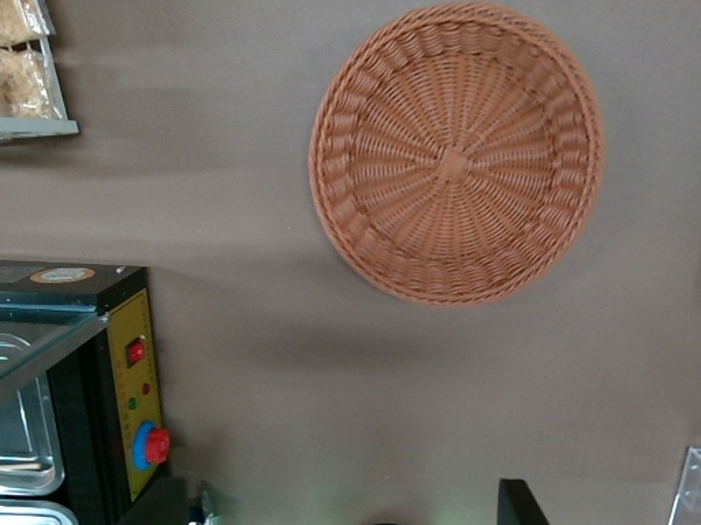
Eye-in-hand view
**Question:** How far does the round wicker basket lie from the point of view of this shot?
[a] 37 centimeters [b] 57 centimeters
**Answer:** b

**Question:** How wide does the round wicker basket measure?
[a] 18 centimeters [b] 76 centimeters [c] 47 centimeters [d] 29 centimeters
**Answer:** d

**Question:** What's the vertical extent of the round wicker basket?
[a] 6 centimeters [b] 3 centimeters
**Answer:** a

